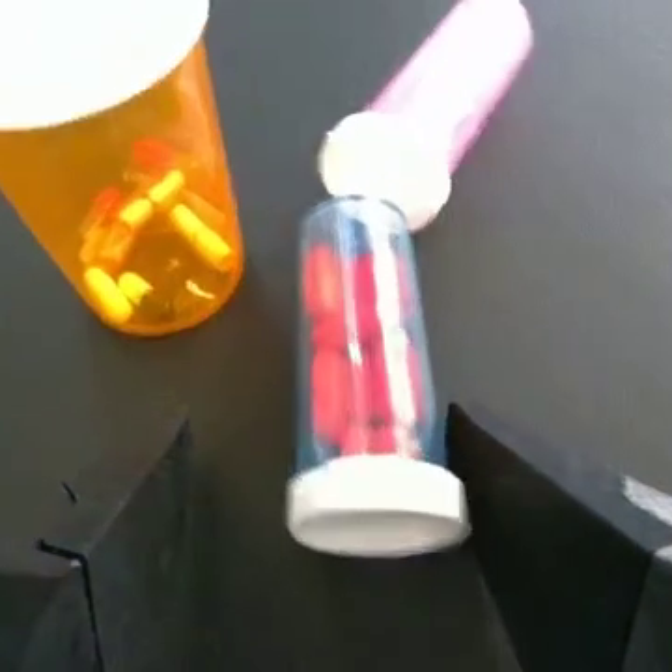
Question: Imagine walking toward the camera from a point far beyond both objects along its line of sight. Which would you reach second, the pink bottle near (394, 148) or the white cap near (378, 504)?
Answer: the white cap

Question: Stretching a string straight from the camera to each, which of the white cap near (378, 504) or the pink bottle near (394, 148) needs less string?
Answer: the white cap

